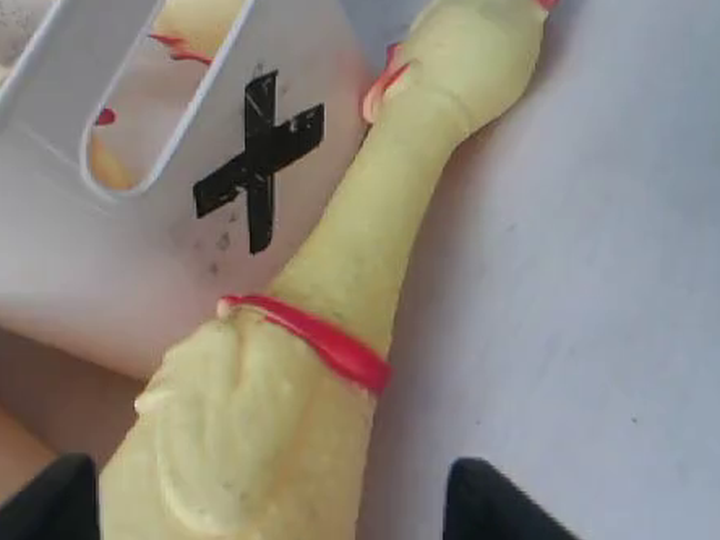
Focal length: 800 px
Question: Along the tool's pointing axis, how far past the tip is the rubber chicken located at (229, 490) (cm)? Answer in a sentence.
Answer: The fingertips would draw level with the rubber chicken located at (229, 490) after a forward move of 5.7 centimeters.

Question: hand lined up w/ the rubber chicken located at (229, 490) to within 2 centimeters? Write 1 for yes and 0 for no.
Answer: 0

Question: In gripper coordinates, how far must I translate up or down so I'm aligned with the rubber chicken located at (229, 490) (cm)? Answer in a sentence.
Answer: The TCP, moving up or down in the tool frame to center on the rubber chicken located at (229, 490), needs to go 3.4 centimeters down.

